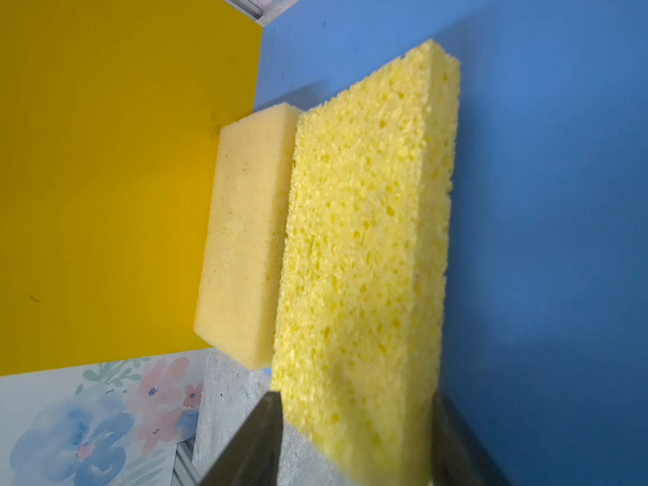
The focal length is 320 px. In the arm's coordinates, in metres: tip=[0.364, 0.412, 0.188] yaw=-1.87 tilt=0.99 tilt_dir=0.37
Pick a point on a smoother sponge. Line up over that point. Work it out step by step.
Smoother sponge: pixel (243, 239)
Going straight down, the gripper lands at: (349, 409)
Offset right in the image ≈ -0.074 m
Offset up in the image ≈ 0.060 m
Image right, in the arm's axes = (cos(yaw), sin(yaw)) = (cos(-1.87), sin(-1.87)) = (-0.295, -0.956)
Image up, in the arm's axes = (-sin(yaw), cos(yaw)) = (0.956, -0.295)
Move = offset right * image right + offset up * image up = -0.074 * (-0.295, -0.956) + 0.060 * (0.956, -0.295) = (0.079, 0.053) m
Target = tip + move = (0.364, 0.412) + (0.079, 0.053) = (0.443, 0.465) m
Distance to move = sqrt(0.079^2 + 0.053^2) = 0.095 m
Lined up before the move (within 0.02 m)? 0.095 >= 0.02, so no
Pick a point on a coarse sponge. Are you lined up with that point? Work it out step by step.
Coarse sponge: pixel (365, 239)
Going straight down, the gripper lands at: (349, 409)
Offset right in the image ≈ 0.006 m
Offset up in the image ≈ 0.048 m
Image right, in the arm's axes = (cos(yaw), sin(yaw)) = (cos(-1.87), sin(-1.87)) = (-0.295, -0.956)
Image up, in the arm's axes = (-sin(yaw), cos(yaw)) = (0.956, -0.295)
Move = offset right * image right + offset up * image up = 0.006 * (-0.295, -0.956) + 0.048 * (0.956, -0.295) = (0.044, -0.020) m
Target = tip + move = (0.364, 0.412) + (0.044, -0.020) = (0.408, 0.392) m
Distance to move = sqrt(0.044^2 + (-0.020)^2) = 0.048 m
Lined up (within 0.02 m)? 0.048 >= 0.02, so no
